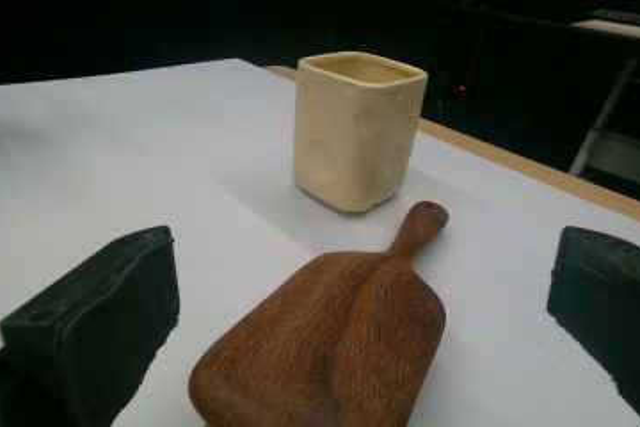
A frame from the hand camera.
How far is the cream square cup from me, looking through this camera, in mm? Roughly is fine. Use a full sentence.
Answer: Relative to the camera, the cream square cup sits at a depth of 257 mm.
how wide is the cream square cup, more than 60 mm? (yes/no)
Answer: Yes.
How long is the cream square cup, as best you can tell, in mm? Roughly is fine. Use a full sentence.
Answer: Judging from the image, the cream square cup is about 136 mm long.
